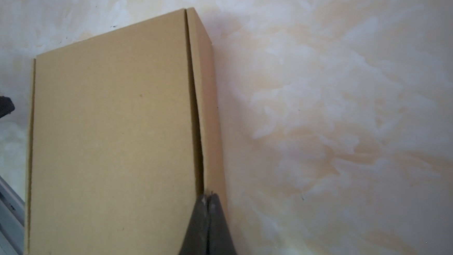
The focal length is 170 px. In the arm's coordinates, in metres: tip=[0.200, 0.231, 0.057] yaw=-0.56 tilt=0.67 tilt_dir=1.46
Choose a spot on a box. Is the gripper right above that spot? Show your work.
Box: at (125, 157)
Spot straight below the gripper: (224, 183)
Error right in the image ≈ -0.057 m
Error up in the image ≈ 0.021 m
Image right, in the arm's axes = (cos(yaw), sin(yaw)) = (cos(-0.56), sin(-0.56)) = (0.847, -0.531)
Image up, in the arm's axes = (-sin(yaw), cos(yaw)) = (0.531, 0.847)
Move = error right × image right + error up × image up = -0.057 × (0.847, -0.531) + 0.021 × (0.531, 0.847) = (-0.037, 0.048) m
New position = tip + move = (0.200, 0.231) + (-0.037, 0.048) = (0.163, 0.279) m
Distance to move = √((-0.037)² + 0.048²) = 0.061 m
Lined up (within 0.02 m)? 0.061 ≥ 0.02, so no
